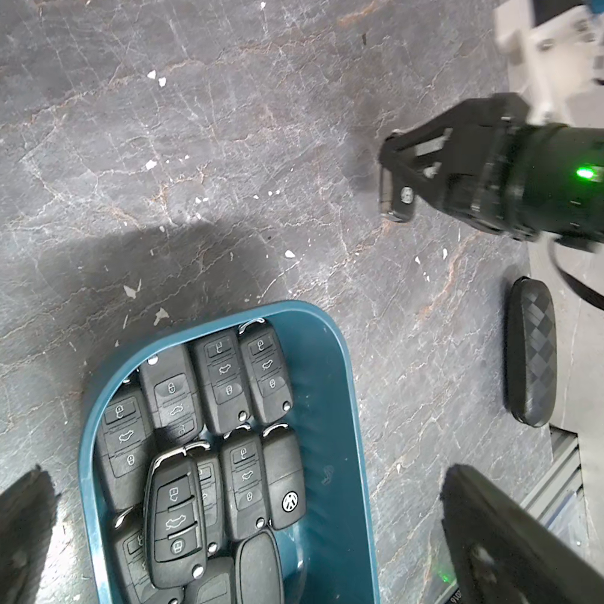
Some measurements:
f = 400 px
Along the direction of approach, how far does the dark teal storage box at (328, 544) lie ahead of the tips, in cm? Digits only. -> 11.5
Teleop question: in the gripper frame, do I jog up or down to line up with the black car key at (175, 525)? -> down
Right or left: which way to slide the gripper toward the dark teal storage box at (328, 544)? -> right
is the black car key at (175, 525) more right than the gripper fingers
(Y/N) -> N.
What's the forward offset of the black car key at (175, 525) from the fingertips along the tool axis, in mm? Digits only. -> 76
